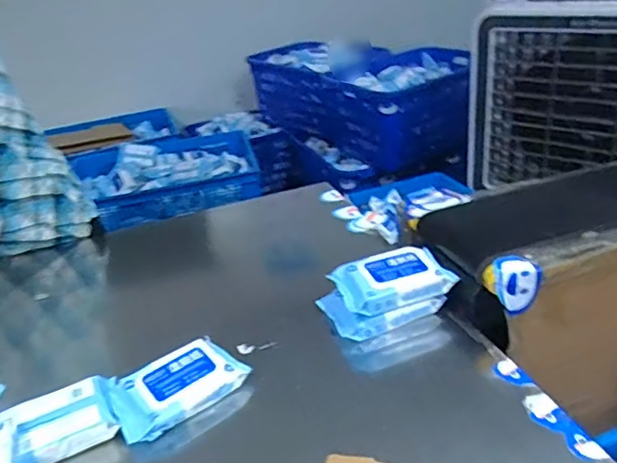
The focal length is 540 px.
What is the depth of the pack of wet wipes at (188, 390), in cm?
73.6
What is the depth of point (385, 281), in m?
0.830
